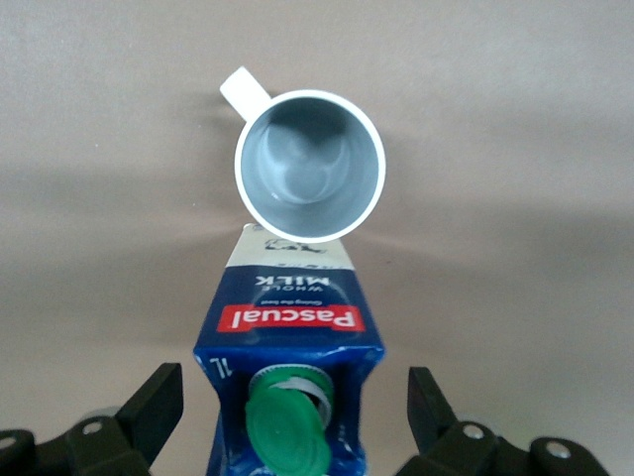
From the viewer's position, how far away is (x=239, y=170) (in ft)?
0.657

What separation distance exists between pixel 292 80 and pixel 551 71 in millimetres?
199

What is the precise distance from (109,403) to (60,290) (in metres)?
0.115

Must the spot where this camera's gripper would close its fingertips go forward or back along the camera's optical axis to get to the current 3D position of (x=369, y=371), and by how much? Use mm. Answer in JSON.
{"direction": "back", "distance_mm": 24}

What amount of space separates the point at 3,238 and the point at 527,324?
1.484 feet

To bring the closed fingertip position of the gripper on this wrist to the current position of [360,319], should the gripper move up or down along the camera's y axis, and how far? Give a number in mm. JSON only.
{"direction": "up", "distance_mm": 31}

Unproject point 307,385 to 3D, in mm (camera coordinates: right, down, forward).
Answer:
(-4, 49, 132)

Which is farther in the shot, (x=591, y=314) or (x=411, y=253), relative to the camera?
(x=591, y=314)

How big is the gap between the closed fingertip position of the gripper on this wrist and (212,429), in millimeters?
249

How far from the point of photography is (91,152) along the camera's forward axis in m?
0.287

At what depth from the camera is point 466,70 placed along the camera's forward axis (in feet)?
0.945

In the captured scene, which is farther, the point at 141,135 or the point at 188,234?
the point at 188,234

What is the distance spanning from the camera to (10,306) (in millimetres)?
317

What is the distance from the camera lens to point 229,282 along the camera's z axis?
0.610 feet

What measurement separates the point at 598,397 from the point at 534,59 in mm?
330

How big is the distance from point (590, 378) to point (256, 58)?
423 millimetres

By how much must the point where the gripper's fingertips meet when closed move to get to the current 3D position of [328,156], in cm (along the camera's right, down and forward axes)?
(1.7, -12.8, 13.0)

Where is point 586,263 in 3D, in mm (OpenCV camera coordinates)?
(238, 19, 340)

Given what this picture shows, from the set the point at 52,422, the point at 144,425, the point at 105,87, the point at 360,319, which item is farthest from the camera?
the point at 52,422

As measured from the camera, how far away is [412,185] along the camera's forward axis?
310 millimetres

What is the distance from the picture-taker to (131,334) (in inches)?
13.03

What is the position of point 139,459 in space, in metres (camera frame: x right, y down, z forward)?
(-0.040, 0.048, 0.084)

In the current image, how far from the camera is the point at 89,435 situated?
10.0cm

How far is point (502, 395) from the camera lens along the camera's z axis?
14.71 inches

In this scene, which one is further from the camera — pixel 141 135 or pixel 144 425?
pixel 141 135

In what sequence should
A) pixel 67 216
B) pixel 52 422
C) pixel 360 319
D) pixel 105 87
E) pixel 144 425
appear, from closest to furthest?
pixel 144 425
pixel 360 319
pixel 105 87
pixel 67 216
pixel 52 422

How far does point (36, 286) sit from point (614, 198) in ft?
1.612
